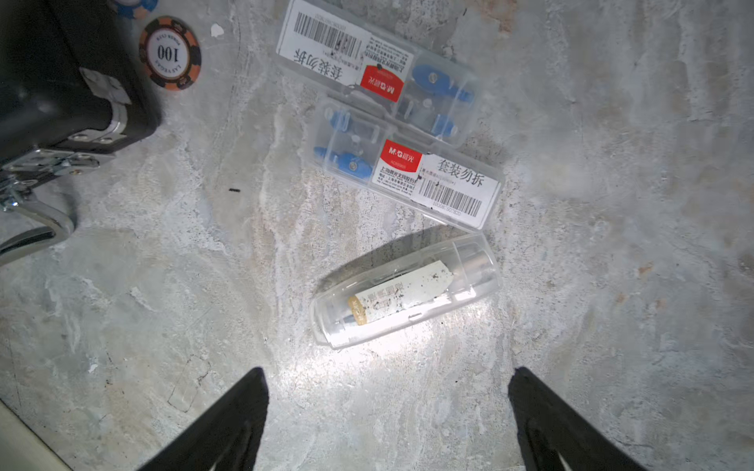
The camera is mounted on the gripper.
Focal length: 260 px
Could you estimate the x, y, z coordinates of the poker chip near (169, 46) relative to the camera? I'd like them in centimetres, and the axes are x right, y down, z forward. (-13.9, -11.3, 17.1)
